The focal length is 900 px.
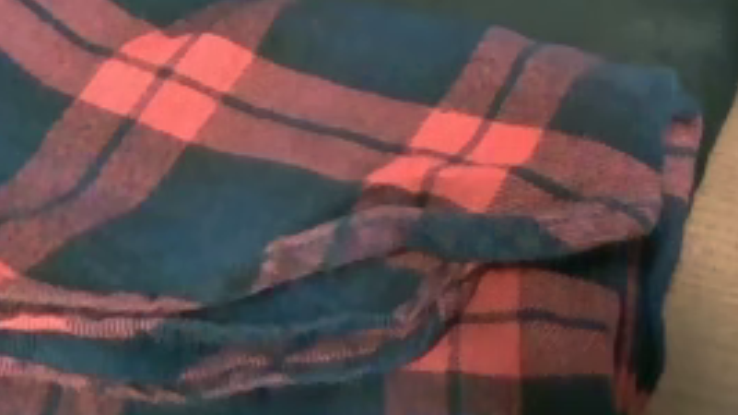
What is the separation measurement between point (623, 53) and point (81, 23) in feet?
0.45

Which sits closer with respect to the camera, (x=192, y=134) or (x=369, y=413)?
(x=369, y=413)

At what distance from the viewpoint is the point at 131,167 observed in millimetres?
224

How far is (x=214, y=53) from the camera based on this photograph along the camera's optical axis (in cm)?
23.4

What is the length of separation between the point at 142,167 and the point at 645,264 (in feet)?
0.39

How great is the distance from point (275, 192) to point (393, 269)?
0.04m

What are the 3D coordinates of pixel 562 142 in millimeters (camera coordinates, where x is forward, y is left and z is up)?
(194, -43, 14)

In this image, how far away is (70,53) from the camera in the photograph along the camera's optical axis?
239 mm

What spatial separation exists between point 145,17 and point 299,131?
0.185 ft

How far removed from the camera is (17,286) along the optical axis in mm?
203

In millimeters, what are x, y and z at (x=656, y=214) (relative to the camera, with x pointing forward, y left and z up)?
(181, -60, -1)

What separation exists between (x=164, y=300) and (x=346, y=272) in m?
0.04

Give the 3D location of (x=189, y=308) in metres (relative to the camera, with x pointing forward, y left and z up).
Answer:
(0.197, 0.036, -0.021)

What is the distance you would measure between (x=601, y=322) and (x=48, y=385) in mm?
112

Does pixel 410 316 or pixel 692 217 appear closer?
pixel 410 316

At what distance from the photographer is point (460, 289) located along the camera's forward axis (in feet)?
0.63

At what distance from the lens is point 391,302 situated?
0.19 m

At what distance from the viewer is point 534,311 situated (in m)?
0.19

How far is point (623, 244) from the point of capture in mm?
194

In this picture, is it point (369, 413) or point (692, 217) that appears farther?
point (692, 217)

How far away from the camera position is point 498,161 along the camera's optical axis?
7.71 inches
